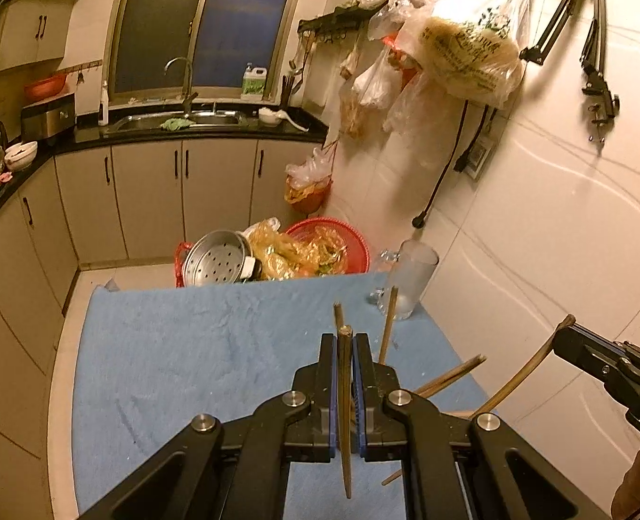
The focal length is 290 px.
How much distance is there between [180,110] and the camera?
1.42m

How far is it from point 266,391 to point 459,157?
648mm

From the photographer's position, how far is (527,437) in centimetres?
42.1

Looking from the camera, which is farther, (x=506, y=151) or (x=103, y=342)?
(x=506, y=151)

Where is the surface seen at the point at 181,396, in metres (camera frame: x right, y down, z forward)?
(-0.206, 0.196, 0.354)

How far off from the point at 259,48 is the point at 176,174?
1000 millimetres

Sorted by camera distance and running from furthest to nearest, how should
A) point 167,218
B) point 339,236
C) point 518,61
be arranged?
1. point 167,218
2. point 339,236
3. point 518,61

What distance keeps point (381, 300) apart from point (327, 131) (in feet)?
3.50

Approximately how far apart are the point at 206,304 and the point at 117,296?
18.8cm

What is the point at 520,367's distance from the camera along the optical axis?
477 millimetres

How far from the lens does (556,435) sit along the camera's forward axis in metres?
0.35

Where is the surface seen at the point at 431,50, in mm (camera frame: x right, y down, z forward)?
(205, -405, 416)

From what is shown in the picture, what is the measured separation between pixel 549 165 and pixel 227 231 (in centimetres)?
85.8

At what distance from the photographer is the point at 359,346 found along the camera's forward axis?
0.354 feet

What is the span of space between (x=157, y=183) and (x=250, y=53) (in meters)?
1.02

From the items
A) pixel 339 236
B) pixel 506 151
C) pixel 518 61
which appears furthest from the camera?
pixel 339 236

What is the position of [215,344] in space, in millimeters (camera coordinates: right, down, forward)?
(-174, 137, 442)

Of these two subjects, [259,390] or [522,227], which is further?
[522,227]

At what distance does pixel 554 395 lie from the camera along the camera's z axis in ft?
1.26

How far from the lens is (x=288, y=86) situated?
1520 mm

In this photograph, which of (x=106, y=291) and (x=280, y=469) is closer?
(x=280, y=469)

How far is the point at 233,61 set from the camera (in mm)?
1456

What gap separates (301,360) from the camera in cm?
45.5
